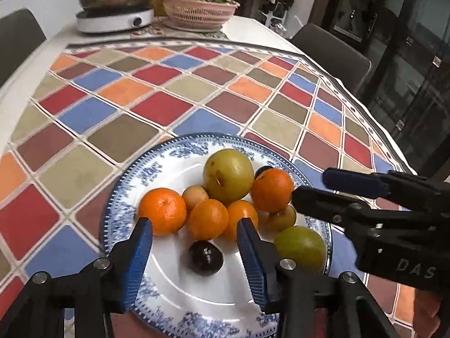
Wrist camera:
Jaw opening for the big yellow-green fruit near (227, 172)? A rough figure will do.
2 inches
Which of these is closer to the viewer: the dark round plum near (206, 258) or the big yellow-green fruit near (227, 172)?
the dark round plum
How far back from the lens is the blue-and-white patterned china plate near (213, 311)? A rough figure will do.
6 inches
